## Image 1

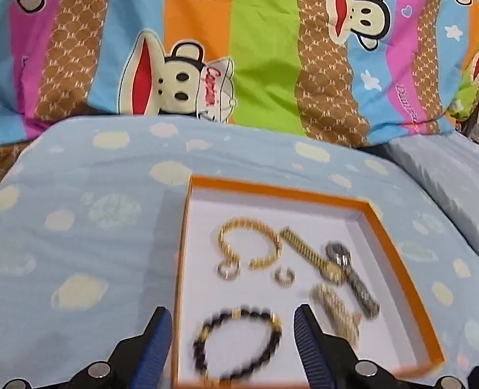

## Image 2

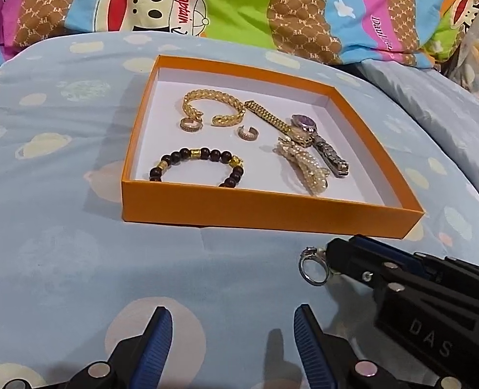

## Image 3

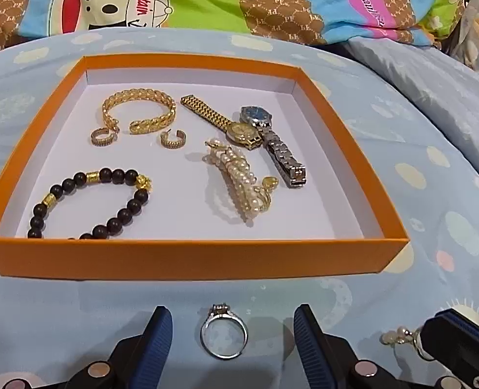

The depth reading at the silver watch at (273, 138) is 215mm.
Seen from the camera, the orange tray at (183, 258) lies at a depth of 117mm.
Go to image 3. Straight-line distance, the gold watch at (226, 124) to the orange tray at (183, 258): 133mm.
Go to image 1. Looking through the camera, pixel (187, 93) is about 503mm away.
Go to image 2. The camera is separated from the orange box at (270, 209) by 172mm.
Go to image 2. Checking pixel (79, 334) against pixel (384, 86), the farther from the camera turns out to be pixel (384, 86).
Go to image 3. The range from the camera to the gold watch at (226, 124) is 223mm.
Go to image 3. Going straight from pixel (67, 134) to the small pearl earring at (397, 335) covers 246mm.
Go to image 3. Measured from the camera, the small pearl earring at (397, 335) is 127mm away.
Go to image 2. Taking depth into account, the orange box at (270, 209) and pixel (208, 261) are 46mm apart.
